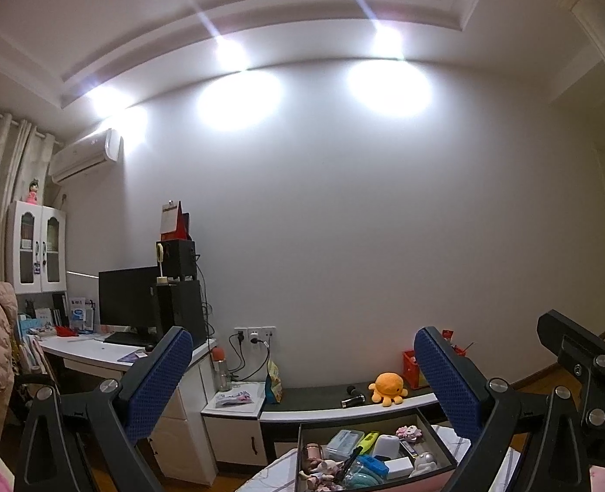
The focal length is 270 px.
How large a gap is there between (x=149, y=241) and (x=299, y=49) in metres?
1.647

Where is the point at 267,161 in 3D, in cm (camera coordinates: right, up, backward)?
(-21.1, 50.7, -155.1)

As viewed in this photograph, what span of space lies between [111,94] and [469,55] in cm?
282.9

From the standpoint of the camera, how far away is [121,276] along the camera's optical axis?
4.544ft

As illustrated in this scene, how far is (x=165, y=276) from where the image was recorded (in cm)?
122.8

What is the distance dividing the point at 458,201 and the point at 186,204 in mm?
1707

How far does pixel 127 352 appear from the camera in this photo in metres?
1.135

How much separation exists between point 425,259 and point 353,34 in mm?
1525

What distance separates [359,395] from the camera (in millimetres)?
1170

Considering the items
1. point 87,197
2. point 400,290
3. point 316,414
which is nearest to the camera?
point 316,414

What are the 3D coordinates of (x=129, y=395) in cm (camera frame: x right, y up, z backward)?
(-5.2, -4.5, -5.9)

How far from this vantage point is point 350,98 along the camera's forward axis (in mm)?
1558

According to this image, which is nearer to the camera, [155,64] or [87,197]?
[155,64]

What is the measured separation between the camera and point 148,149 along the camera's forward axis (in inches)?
64.14

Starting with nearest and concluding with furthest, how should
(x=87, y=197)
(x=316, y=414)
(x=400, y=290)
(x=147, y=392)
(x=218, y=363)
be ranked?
(x=147, y=392) < (x=316, y=414) < (x=218, y=363) < (x=400, y=290) < (x=87, y=197)

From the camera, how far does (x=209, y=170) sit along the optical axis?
5.155 ft

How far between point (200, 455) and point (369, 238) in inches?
58.04

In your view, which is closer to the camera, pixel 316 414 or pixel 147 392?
pixel 147 392

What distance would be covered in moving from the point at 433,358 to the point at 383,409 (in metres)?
1.241

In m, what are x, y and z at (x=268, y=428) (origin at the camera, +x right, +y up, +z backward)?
(-0.164, -0.874, -1.068)

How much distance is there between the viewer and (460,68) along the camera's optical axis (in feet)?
5.049

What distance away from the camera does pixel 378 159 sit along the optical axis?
59.62 inches

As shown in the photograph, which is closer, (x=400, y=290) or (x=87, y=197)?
(x=400, y=290)
